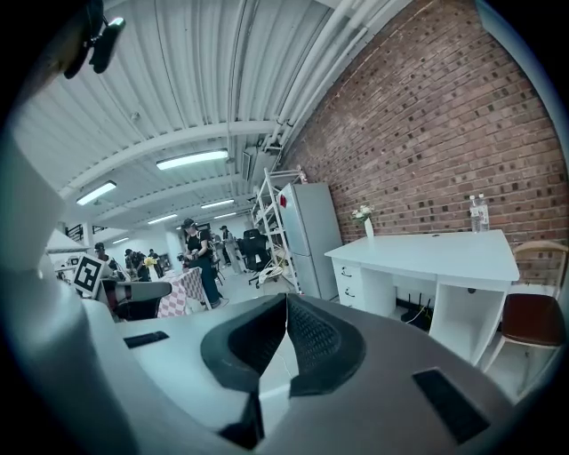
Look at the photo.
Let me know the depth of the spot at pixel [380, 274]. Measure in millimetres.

roughly 954 mm

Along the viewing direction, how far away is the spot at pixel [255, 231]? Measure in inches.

roughly 103.3 in

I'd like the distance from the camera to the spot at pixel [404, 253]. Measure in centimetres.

roughly 64.8 cm

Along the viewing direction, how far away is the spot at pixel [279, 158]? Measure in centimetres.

roughly 271.4 cm

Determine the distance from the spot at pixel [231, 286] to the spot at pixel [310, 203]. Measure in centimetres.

roughly 268.5 cm

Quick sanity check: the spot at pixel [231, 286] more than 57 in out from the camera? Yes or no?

yes

